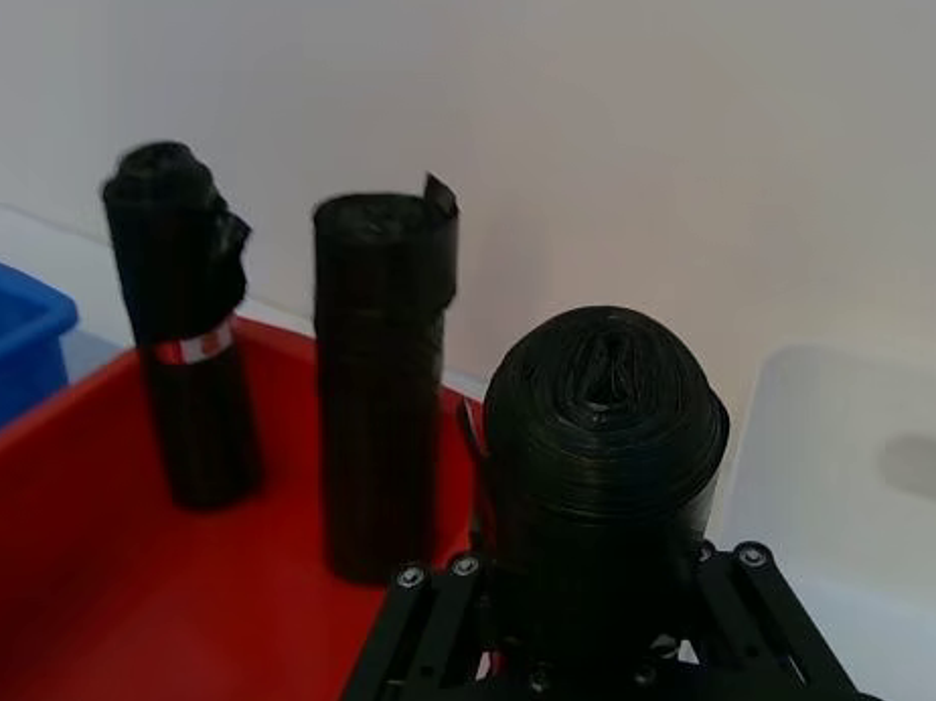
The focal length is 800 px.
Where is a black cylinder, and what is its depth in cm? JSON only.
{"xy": [383, 246], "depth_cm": 24.7}
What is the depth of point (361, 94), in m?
0.392
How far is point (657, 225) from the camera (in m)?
0.360
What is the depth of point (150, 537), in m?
0.330
